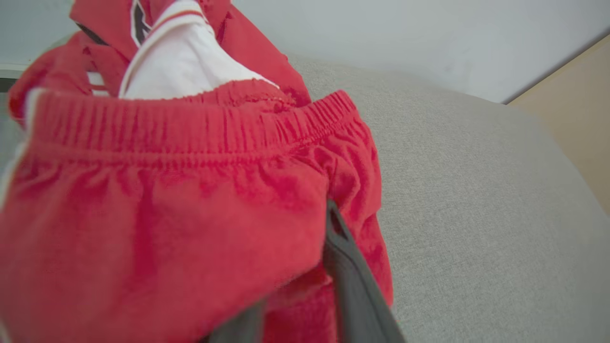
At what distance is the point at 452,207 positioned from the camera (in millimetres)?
224

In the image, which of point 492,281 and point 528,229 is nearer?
point 492,281

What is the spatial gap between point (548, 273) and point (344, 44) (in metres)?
0.529

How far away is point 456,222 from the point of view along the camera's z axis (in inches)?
8.51

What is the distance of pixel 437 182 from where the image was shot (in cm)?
23.4

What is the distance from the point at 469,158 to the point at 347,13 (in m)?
0.374

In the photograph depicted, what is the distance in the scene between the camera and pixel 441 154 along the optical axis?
0.261 m

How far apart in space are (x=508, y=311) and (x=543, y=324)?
0.170ft

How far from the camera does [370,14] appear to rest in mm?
456

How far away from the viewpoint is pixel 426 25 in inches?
19.40

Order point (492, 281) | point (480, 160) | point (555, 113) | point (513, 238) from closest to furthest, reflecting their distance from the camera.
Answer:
point (492, 281) < point (513, 238) < point (480, 160) < point (555, 113)

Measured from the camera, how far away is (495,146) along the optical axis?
32.2 cm

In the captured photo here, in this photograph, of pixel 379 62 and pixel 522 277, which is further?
pixel 379 62

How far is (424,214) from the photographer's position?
0.207 metres

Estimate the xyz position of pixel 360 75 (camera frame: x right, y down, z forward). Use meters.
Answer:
(0.073, -0.148, 0.293)

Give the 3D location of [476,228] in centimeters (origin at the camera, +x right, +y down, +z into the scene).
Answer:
(17.2, 3.8, 22.3)

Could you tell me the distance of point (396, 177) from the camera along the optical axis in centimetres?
21.6

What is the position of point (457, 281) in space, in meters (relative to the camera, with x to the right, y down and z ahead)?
(0.127, 0.075, 0.186)

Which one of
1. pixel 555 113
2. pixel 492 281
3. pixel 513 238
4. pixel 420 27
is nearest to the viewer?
pixel 492 281

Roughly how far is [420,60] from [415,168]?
1.630ft

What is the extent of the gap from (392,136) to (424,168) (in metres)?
0.046

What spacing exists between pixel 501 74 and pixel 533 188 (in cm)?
54.6

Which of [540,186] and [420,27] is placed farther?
[420,27]
